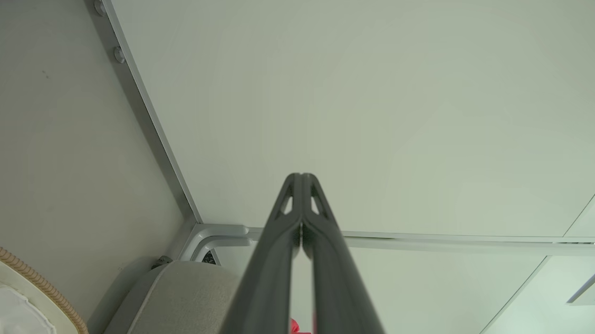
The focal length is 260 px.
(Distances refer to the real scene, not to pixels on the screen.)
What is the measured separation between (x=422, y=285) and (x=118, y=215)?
3.027 ft

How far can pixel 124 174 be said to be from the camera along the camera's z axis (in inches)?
23.81

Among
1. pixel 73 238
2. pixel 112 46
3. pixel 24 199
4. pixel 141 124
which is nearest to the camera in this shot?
pixel 24 199

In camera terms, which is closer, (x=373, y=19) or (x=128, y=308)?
(x=373, y=19)

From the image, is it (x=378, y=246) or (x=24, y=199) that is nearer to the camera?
(x=24, y=199)

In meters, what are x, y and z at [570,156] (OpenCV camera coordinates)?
(0.583, -0.022, 0.533)

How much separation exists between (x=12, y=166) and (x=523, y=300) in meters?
1.381

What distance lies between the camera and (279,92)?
0.547 m

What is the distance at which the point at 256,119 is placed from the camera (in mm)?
591

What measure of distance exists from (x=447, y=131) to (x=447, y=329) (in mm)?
936

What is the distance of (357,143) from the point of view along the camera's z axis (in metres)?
0.600

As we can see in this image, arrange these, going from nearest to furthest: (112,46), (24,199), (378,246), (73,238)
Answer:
(24,199) < (73,238) < (112,46) < (378,246)

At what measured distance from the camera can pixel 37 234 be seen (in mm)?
415

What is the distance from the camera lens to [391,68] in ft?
1.592

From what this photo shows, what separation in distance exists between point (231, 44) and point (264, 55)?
6.6cm

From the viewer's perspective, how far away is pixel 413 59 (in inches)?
18.40

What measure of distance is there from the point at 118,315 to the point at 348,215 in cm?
60.7

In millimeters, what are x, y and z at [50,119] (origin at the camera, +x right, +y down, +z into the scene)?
(-441, -85, 438)

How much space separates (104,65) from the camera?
54.4 cm

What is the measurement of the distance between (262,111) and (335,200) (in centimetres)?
32.0

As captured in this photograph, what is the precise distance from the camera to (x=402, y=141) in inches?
22.75

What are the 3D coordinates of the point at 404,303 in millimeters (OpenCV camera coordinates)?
(395, 504, 945)

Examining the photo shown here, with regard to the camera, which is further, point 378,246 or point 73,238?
point 378,246
